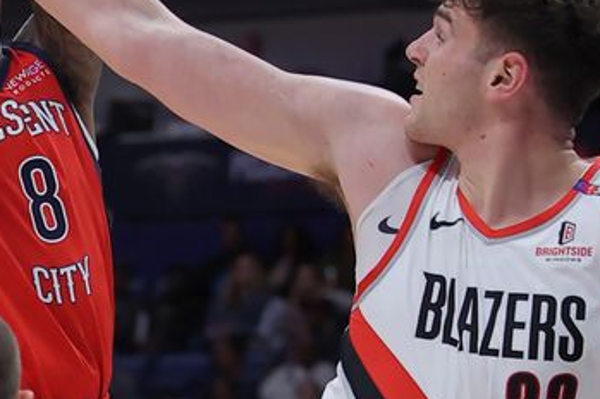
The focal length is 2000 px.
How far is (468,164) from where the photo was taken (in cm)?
369

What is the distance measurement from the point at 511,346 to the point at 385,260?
0.28 metres

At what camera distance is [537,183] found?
3.67 metres

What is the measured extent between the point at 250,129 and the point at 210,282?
1270 cm

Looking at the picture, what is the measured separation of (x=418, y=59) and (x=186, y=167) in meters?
13.9

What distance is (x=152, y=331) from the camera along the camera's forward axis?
52.7 ft

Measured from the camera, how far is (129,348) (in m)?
16.2

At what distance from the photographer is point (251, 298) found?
15693 millimetres

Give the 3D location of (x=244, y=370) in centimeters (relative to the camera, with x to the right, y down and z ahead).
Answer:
(-41, 128, 1506)

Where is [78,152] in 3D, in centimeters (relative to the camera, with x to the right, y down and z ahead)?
(-55, -12, 497)

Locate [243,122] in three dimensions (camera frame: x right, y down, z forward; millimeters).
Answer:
(-105, -142, 3718)

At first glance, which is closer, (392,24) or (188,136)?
(188,136)

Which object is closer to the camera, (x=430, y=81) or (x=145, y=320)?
(x=430, y=81)

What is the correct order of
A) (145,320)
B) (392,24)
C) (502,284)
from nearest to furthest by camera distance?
(502,284) → (145,320) → (392,24)

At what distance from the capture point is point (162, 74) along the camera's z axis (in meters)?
3.72

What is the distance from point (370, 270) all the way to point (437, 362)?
8.5 inches

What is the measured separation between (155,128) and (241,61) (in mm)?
15243

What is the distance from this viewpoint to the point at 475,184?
368 centimetres

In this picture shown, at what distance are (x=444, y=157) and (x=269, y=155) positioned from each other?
0.33 metres

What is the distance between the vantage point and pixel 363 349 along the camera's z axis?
3683 millimetres

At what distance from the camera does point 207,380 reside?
15.3 m

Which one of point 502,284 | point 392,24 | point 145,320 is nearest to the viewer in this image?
point 502,284
